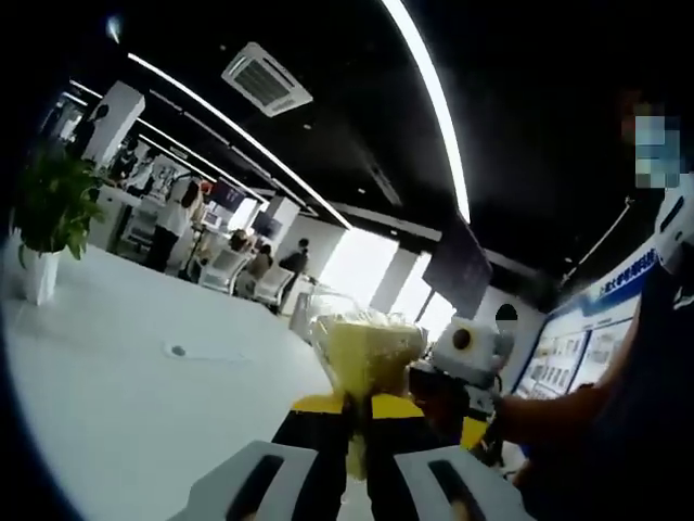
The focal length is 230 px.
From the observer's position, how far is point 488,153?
174.2 cm

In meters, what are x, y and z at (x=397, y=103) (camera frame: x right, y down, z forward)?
(0.373, -1.723, 1.712)

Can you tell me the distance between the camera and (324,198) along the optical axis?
15.788 ft

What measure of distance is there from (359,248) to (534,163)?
426.7 centimetres

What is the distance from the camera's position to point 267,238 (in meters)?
3.435

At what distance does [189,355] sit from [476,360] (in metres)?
0.612

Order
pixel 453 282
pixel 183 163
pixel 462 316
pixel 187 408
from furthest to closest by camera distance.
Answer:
pixel 183 163, pixel 462 316, pixel 453 282, pixel 187 408

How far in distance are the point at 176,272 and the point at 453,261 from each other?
2954mm

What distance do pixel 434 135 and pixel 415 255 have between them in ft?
10.155

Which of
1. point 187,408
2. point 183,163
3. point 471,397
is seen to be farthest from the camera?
point 183,163

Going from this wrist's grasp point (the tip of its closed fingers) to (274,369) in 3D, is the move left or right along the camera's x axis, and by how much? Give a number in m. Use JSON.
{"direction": "left", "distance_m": 0.267}

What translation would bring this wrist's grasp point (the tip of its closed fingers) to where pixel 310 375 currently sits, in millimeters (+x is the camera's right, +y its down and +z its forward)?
(-172, 288, 647)

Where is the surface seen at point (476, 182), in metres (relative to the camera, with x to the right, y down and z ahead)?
(1.378, -1.152, 2.257)

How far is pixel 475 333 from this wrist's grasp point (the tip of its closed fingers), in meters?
0.164

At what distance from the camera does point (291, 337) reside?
1065 mm

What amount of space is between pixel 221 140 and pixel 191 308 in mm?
4852

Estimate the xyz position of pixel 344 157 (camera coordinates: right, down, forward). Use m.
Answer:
(-0.223, -1.878, 3.137)

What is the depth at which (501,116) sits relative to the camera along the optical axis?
4.086 ft

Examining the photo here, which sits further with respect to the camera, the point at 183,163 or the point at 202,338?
the point at 183,163

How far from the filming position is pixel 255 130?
298.2 centimetres

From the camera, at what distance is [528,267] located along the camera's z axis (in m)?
2.913

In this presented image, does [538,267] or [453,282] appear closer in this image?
[453,282]

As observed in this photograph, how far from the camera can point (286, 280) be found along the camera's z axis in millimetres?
3068

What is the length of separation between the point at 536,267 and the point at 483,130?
247.8 centimetres

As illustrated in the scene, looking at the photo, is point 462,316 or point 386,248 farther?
point 386,248

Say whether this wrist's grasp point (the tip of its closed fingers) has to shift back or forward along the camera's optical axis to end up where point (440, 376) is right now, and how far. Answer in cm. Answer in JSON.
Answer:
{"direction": "forward", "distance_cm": 10.6}

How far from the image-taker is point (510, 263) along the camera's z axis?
309.7 centimetres
